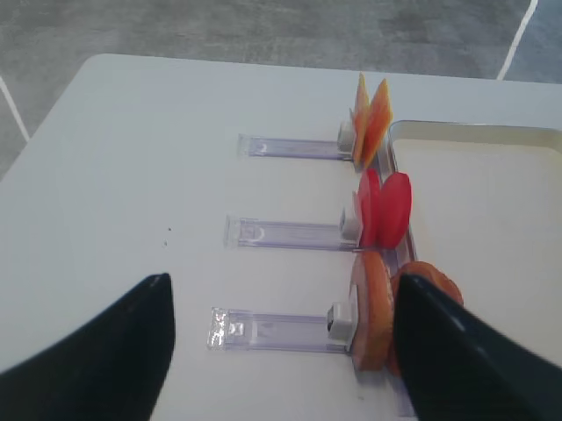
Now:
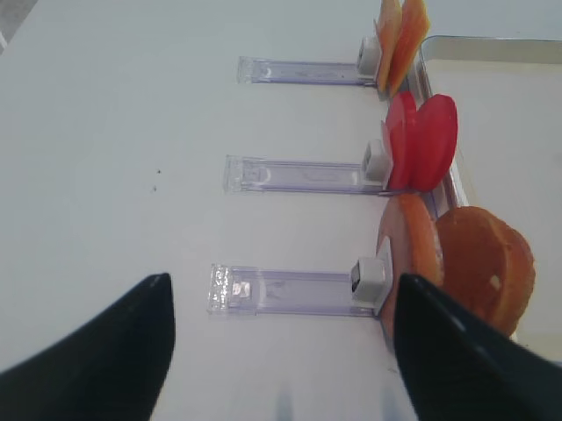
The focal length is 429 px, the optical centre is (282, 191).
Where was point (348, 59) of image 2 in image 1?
[329, 137]
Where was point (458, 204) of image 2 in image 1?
[416, 259]
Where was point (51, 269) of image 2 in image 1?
[78, 310]
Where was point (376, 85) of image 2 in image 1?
[352, 160]
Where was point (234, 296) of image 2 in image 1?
[229, 334]
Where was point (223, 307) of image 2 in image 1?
[220, 343]
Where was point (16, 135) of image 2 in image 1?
[50, 196]
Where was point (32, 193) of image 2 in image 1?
[62, 245]
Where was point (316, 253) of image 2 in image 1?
[299, 299]
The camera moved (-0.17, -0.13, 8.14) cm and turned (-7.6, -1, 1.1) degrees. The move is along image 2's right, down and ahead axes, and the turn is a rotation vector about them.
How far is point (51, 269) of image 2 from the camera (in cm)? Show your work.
Same point in image 1: (78, 310)
Lens distortion: small
With the camera's turn undone = (78, 310) rotated by (7.6, 1, -1.1) degrees = (94, 254)
Shift in x = 94 - 51 = 43 px
Pixels from centre = 94 - 282 = -188 px
Depth = (focal length * move right - pixels from centre * move ahead) / shift = (429 * (-0.17) - (-188) * 8.14) / 43 = (-72.93 - (-1530.32)) / 43 = 1457.39 / 43 = 33.9 cm
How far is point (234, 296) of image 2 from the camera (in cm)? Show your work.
Same point in image 1: (229, 334)
Lens distortion: small
With the camera's turn undone = (229, 334) rotated by (7.6, 1, -1.1) degrees = (240, 274)
Shift in y = 274 - 296 = -22 px
Pixels from centre = 274 - 191 = 83 px
Depth = (focal length * move down - pixels from centre * move ahead) / shift = (429 * (-0.13) - 83 * 8.14) / (-22) = (-55.77 - 675.62) / (-22) = -731.39 / (-22) = 33.2 cm
